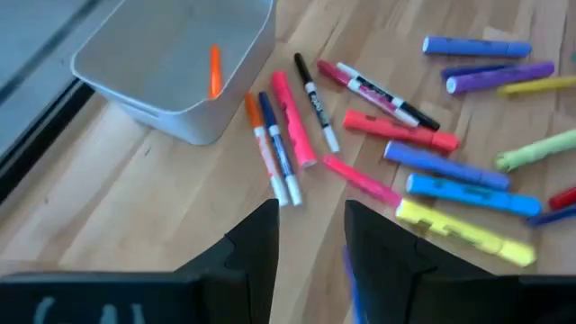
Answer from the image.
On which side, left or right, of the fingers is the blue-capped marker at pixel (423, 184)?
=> right
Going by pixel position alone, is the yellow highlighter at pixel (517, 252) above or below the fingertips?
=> below
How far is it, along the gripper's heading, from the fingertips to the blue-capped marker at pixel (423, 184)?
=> 16 cm
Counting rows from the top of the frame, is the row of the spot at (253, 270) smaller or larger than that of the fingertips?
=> larger
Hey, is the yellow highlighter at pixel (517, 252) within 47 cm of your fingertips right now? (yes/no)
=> yes
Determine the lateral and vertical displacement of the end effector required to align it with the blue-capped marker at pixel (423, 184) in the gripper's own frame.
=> right 12 cm; down 6 cm
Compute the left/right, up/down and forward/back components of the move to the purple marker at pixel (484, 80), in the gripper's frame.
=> right 21 cm; up 3 cm; forward 24 cm
